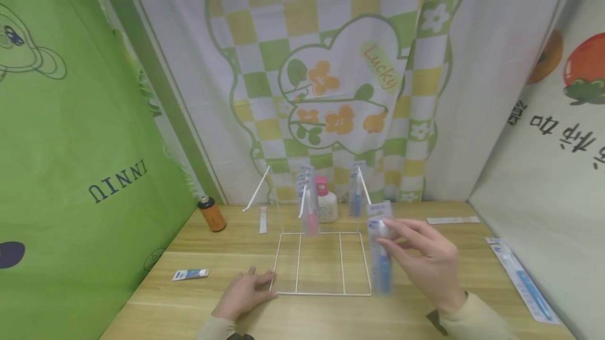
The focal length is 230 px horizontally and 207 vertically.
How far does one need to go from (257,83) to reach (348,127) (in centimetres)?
28.3

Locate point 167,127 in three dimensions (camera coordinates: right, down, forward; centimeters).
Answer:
(-43.8, -15.6, 76.0)

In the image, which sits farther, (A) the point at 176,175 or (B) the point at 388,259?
(A) the point at 176,175

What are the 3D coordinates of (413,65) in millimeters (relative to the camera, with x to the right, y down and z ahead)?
(272, -276, 543)

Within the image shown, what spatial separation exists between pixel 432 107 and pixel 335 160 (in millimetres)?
311

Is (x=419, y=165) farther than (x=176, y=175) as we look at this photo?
No

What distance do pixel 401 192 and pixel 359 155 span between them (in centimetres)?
23.9

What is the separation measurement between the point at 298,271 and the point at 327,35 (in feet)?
2.164

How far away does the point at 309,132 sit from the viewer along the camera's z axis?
66.9cm

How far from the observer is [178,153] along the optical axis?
0.816 metres

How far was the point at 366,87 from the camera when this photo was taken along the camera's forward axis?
1.911 feet

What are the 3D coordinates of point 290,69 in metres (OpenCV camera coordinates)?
(-0.021, -0.278, 0.572)

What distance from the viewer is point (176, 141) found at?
0.786 meters

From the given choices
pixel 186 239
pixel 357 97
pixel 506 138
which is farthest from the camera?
pixel 186 239

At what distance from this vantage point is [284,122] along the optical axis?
0.663 m

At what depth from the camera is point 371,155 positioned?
69.3 centimetres

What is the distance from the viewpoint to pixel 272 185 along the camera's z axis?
81.1cm

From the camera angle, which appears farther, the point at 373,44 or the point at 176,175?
the point at 176,175

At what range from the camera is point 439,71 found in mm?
543

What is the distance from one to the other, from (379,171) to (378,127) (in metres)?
0.200

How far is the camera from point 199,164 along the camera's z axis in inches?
32.73

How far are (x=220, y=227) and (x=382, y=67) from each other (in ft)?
2.404

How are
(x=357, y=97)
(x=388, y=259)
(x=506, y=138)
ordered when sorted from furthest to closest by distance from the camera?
(x=506, y=138) > (x=357, y=97) > (x=388, y=259)
